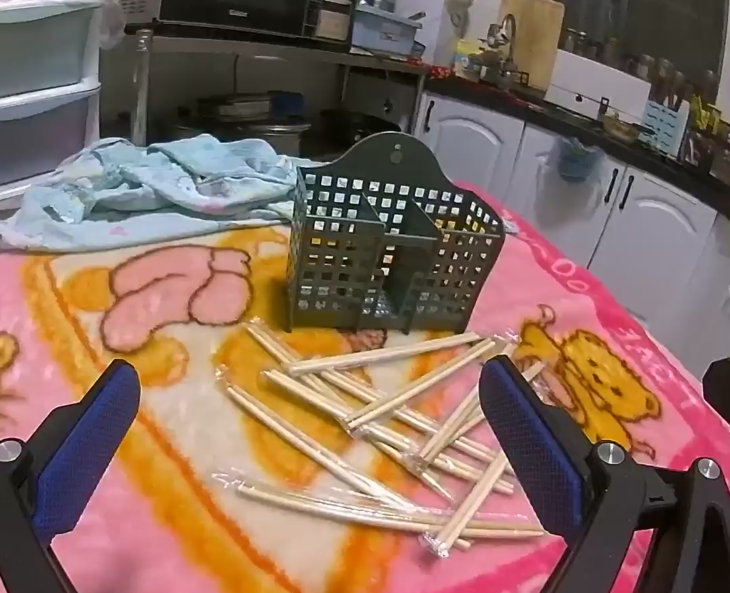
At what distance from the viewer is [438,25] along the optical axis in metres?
1.577

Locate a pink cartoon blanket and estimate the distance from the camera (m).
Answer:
[142, 539], 0.172 m

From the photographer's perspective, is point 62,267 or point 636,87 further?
point 636,87

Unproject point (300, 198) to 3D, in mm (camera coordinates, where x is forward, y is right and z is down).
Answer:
(320, -50, -78)

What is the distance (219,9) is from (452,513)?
878 millimetres

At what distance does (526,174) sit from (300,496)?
1.466m

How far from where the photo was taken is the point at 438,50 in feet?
5.488

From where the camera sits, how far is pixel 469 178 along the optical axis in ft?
5.060

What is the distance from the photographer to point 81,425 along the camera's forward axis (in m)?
0.072

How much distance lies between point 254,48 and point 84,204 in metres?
0.559

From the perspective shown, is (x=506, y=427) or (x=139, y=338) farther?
(x=139, y=338)

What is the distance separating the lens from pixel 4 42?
0.357 m

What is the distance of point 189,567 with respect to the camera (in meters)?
0.170

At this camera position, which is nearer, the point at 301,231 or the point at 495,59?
the point at 301,231

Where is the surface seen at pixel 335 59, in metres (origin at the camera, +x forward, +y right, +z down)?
(0.988, -0.064, -0.634)

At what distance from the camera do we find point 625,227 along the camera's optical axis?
1.285 meters

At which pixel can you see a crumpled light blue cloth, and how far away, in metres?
(142, 192), 0.424 metres

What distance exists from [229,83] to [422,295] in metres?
1.145

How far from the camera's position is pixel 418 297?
1.190 ft
